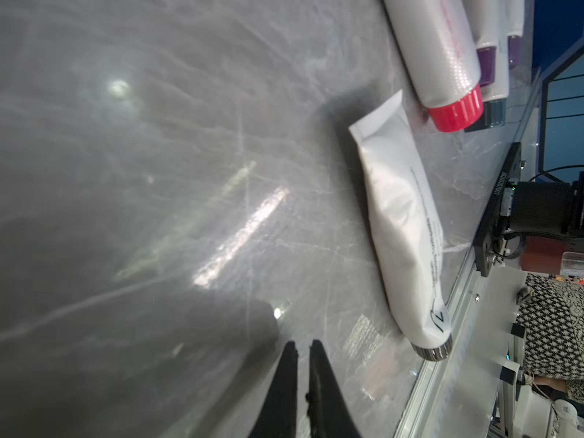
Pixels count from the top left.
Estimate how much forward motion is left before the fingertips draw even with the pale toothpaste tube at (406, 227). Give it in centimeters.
3.4 centimeters
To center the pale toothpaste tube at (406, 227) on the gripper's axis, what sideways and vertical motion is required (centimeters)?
4.5 centimeters to the right; 3.4 centimeters up
